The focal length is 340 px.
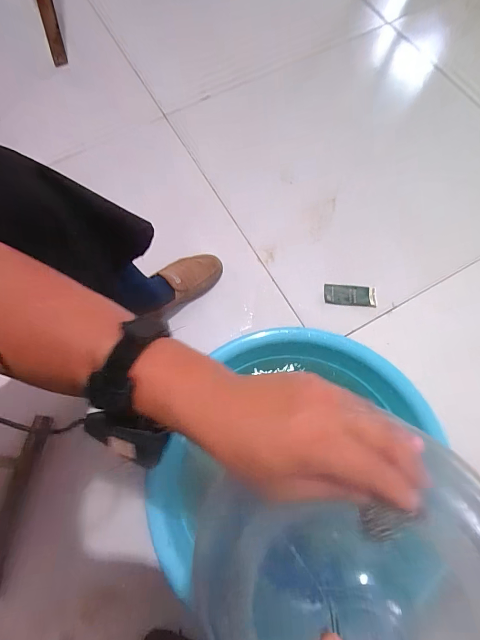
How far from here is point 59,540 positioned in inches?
24.37

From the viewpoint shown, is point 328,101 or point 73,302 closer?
point 73,302

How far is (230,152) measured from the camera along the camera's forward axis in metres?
1.268

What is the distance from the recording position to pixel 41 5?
3.338ft

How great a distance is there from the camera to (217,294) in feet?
3.011

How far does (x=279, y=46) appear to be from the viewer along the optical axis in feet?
3.140

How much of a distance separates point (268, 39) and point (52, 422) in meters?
1.043

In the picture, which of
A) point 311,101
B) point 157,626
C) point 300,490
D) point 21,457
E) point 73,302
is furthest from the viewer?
point 311,101

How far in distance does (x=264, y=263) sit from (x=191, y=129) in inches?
31.31

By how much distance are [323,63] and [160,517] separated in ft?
4.222

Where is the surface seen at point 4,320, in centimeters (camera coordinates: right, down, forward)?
(-16.9, 0.0, 24.6)

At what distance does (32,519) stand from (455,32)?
1.825 m

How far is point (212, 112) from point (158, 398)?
1.147 meters

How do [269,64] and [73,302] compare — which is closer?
[73,302]

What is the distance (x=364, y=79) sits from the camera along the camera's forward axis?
1.170m

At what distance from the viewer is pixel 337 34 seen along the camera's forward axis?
3.350 ft

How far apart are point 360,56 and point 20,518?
1513 millimetres

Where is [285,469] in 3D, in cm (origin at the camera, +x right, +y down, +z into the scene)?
(2.8, 9.4, 21.4)

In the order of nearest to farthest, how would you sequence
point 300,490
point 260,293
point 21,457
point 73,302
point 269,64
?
point 300,490
point 73,302
point 21,457
point 260,293
point 269,64

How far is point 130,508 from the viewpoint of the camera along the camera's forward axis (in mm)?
659

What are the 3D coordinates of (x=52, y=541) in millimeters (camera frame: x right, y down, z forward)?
(-338, 399, 616)

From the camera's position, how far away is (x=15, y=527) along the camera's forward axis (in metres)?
0.609

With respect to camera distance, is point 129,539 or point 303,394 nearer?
point 303,394
